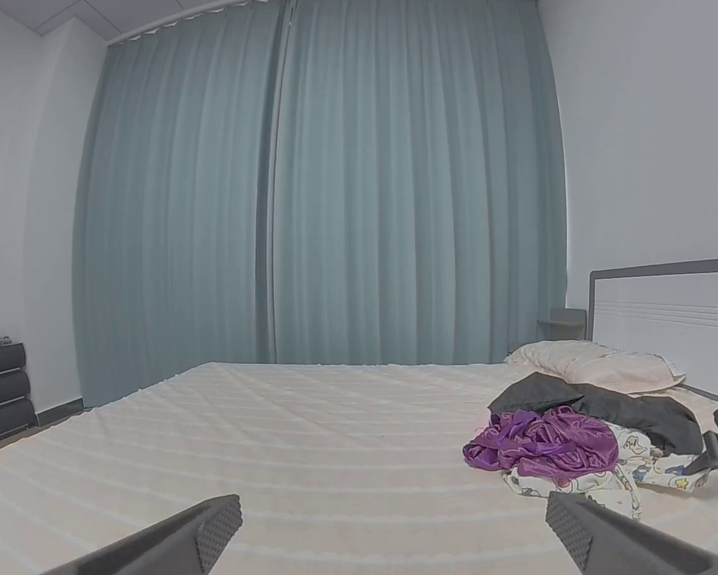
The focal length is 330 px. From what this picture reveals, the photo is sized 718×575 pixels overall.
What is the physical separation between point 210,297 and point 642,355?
6.995ft

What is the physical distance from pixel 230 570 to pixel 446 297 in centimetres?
162.1

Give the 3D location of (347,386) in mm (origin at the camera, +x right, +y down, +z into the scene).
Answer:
(-45, 348, 1129)

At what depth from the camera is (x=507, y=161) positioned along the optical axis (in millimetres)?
1781

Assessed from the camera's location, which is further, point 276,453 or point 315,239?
point 315,239

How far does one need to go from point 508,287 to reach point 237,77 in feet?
7.05

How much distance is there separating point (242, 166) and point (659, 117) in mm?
2074

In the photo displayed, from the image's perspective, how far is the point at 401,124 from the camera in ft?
5.96

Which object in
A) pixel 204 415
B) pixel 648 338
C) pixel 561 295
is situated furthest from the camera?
pixel 561 295

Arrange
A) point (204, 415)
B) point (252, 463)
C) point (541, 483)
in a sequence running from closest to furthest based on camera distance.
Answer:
point (541, 483), point (252, 463), point (204, 415)

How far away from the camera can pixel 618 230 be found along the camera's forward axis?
1.24 m

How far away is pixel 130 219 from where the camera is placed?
76.62 inches

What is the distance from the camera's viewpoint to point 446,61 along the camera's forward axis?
5.945 ft

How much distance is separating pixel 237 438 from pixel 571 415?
0.71 meters

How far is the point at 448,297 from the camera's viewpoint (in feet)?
5.73

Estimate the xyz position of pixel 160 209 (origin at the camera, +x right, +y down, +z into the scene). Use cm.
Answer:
(-125.0, -52.1, 192.2)

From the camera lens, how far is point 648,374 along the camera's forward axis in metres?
0.82

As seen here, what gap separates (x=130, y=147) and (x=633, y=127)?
289.7 cm

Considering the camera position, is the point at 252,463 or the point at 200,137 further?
the point at 200,137

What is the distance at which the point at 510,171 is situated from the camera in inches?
70.07

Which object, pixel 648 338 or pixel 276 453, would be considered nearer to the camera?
pixel 276 453

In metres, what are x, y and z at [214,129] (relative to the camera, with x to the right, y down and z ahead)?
(-0.907, -1.000, 1.913)

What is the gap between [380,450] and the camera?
607 mm
